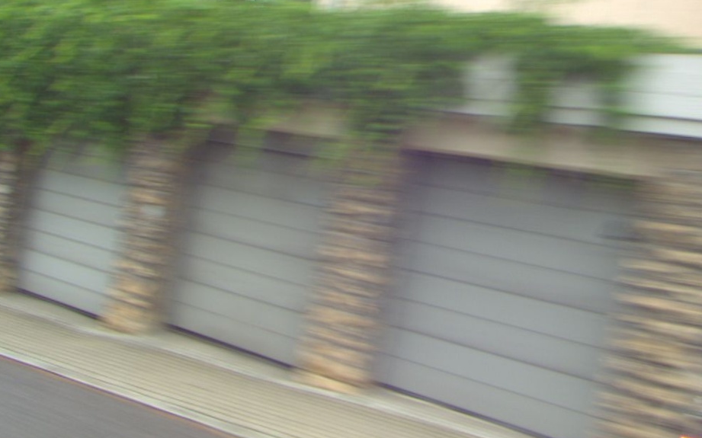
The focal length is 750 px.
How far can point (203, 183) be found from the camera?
8.72 meters

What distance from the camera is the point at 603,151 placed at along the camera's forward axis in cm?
567

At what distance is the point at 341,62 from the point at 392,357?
2.66m

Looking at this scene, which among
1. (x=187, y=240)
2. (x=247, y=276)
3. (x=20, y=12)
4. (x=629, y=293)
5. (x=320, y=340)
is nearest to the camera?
(x=629, y=293)

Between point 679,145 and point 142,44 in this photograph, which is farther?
point 142,44

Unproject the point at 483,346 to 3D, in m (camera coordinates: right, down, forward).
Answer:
(1.17, 1.08, 6.50)

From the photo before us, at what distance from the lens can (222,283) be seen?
8.37m

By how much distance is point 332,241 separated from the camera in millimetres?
7128

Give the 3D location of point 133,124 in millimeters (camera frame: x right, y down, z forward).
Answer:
(-2563, -1072, 9245)

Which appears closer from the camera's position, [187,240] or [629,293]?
[629,293]

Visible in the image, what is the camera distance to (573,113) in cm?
581

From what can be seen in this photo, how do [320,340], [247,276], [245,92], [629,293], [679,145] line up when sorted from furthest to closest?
[247,276], [245,92], [320,340], [629,293], [679,145]

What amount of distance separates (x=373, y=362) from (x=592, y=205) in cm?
248

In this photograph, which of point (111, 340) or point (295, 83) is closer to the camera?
point (295, 83)

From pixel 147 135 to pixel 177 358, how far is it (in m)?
2.56

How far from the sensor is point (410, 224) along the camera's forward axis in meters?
7.05

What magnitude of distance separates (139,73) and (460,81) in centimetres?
392

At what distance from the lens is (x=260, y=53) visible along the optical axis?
7.52 meters

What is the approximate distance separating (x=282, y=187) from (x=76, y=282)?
3.42 metres

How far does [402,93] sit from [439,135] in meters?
0.50

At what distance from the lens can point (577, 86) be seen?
5.80m

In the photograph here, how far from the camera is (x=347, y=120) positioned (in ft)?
22.6

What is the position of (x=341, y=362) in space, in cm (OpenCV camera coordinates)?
(-8, 128, 691)
